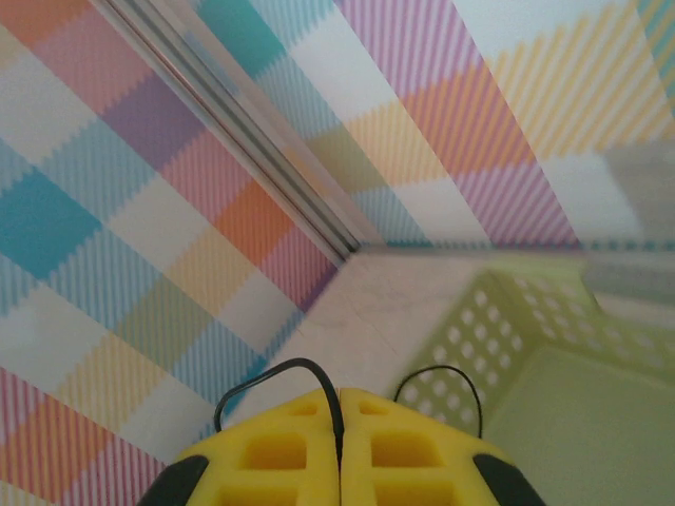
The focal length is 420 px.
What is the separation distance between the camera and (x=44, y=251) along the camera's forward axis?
441 mm

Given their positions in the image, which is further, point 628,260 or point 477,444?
point 628,260

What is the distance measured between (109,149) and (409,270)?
1.212ft

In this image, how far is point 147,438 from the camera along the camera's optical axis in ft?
1.640

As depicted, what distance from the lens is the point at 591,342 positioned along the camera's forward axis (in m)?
0.241

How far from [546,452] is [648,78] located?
0.712 ft

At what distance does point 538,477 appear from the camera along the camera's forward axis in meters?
0.229

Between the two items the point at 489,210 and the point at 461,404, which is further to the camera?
the point at 489,210

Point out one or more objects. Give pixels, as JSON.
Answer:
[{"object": "black cable", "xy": [301, 362]}]

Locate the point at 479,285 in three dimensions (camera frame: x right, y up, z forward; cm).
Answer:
(9.1, -1.9, 25.7)

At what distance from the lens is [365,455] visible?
0.064 metres

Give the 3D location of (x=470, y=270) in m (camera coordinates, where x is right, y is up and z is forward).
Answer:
(0.132, -0.015, 0.396)

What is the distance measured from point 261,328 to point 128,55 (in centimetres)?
37.7

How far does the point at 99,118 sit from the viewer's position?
0.466 meters

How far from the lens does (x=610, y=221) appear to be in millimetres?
314

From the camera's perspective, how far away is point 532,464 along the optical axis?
236 mm

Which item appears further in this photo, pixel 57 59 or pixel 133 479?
pixel 133 479

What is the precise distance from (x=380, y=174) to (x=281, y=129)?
0.144 metres
